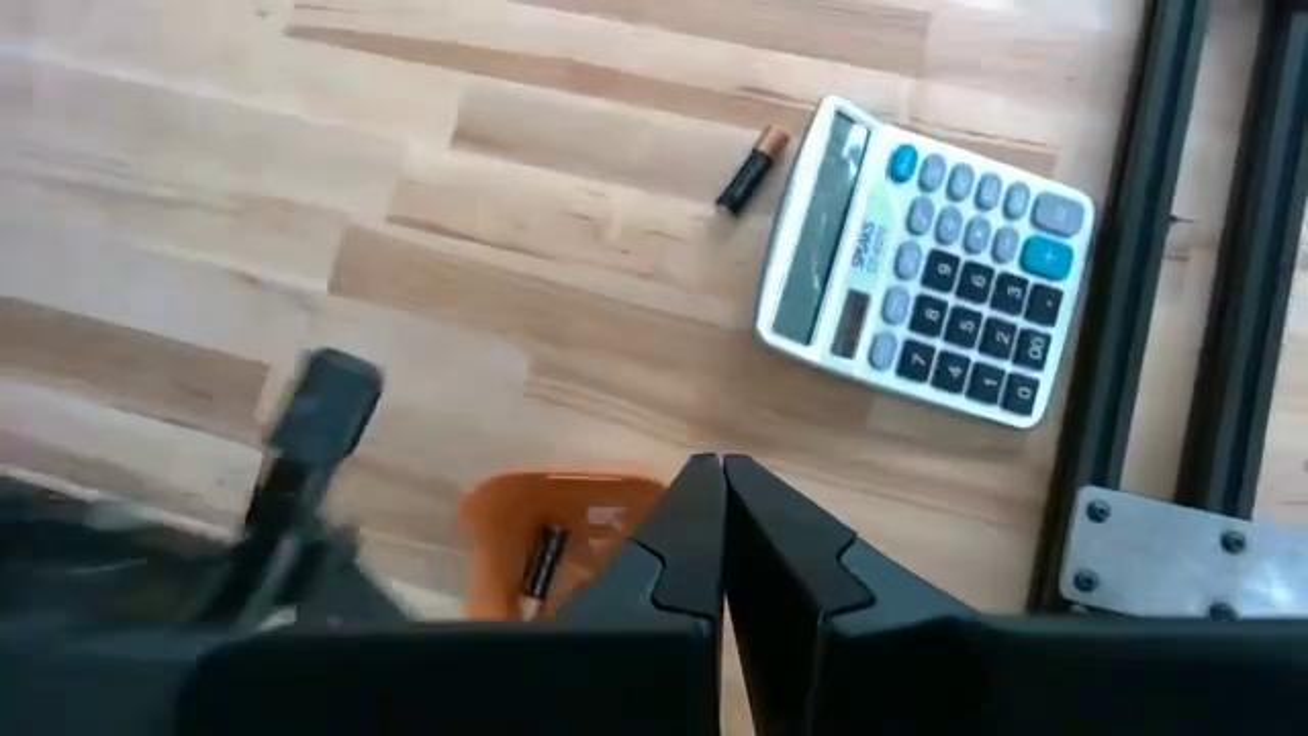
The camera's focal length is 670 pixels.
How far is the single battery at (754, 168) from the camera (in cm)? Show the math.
Actual span ~ 4.8 cm
Endpoints: (726, 210), (779, 132)
Span in pixels = sqrt((779 - 726)**2 + (210 - 132)**2) = 94 px
Distance = focal length * actual span / span in pixels = 670 * 4.8 / 94 = 34.2 cm
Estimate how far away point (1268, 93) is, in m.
0.307
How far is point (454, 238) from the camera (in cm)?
34.9
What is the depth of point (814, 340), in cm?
29.6
